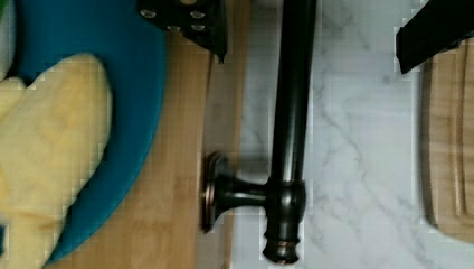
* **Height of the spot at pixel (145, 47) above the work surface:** 15.0 centimeters
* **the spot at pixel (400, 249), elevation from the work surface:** 0.0 centimeters
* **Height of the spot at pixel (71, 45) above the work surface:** 14.3 centimeters
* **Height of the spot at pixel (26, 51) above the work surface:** 14.5 centimeters
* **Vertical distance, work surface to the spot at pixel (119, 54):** 14.3 centimeters
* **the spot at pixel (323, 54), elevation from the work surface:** 0.0 centimeters
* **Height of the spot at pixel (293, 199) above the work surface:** 9.2 centimeters
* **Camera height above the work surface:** 31.4 centimeters
